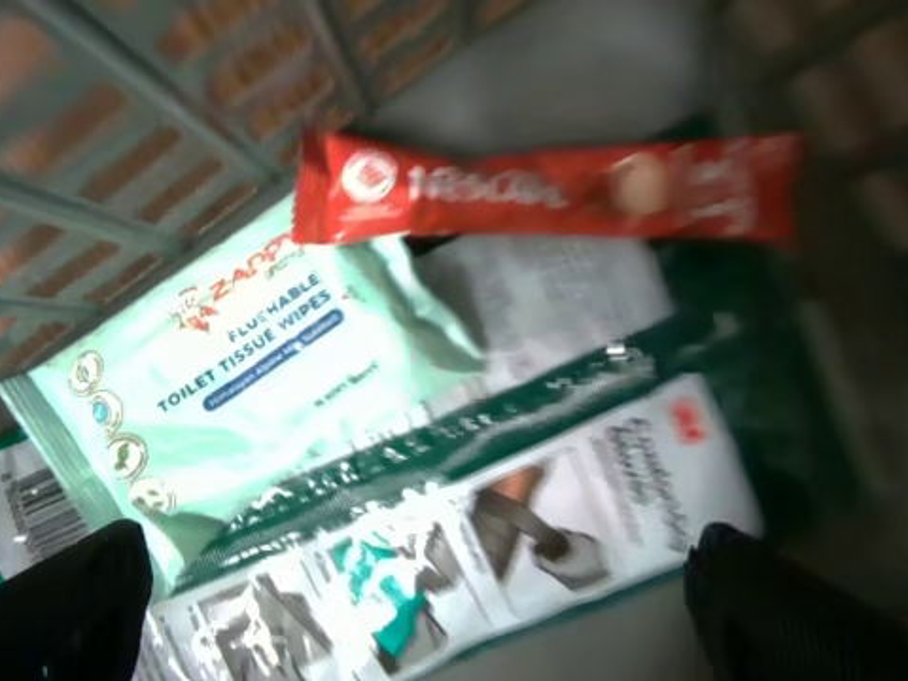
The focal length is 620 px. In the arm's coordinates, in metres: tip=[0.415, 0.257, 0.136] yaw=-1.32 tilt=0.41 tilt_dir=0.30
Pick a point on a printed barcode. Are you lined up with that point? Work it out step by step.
Printed barcode: at (55, 528)
Spot straight below the gripper: (419, 431)
Error right in the picture ~ -0.120 m
Error up in the picture ~ -0.034 m
Picture right, in the arm's axes = (cos(yaw), sin(yaw)) = (cos(-1.32), sin(-1.32)) = (0.248, -0.969)
Picture up, in the arm's axes = (-sin(yaw), cos(yaw)) = (0.969, 0.248)
Move = error right * picture right + error up * picture up = -0.120 * (0.248, -0.969) + (-0.034) * (0.969, 0.248) = (-0.063, 0.108) m
Target = tip + move = (0.415, 0.257) + (-0.063, 0.108) = (0.352, 0.365) m
Length of the move = sqrt((-0.063)**2 + 0.108**2) = 0.125 m
Lined up (within 0.02 m)? 0.125 >= 0.02, so no
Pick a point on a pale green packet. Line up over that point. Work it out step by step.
Pale green packet: at (286, 347)
Spot straight below the gripper: (419, 431)
Error right in the picture ~ -0.039 m
Error up in the picture ~ 0.028 m
Picture right, in the arm's axes = (cos(yaw), sin(yaw)) = (cos(-1.32), sin(-1.32)) = (0.248, -0.969)
Picture up, in the arm's axes = (-sin(yaw), cos(yaw)) = (0.969, 0.248)
Move = error right * picture right + error up * picture up = -0.039 * (0.248, -0.969) + 0.028 * (0.969, 0.248) = (0.017, 0.045) m
Target = tip + move = (0.415, 0.257) + (0.017, 0.045) = (0.432, 0.302) m
Length of the move = sqrt(0.017**2 + 0.045**2) = 0.048 m
Lined up already (within 0.02 m)? 0.048 >= 0.02, so no
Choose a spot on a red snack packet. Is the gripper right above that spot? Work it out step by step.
Red snack packet: at (702, 190)
Spot straight below the gripper: (419, 431)
Error right in the picture ~ 0.086 m
Error up in the picture ~ 0.077 m
Picture right, in the arm's axes = (cos(yaw), sin(yaw)) = (cos(-1.32), sin(-1.32)) = (0.248, -0.969)
Picture up, in the arm's axes = (-sin(yaw), cos(yaw)) = (0.969, 0.248)
Move = error right * picture right + error up * picture up = 0.086 * (0.248, -0.969) + 0.077 * (0.969, 0.248) = (0.096, -0.064) m
Target = tip + move = (0.415, 0.257) + (0.096, -0.064) = (0.511, 0.193) m
Length of the move = sqrt(0.096**2 + (-0.064)**2) = 0.115 m
Lined up (within 0.02 m)? 0.115 >= 0.02, so no
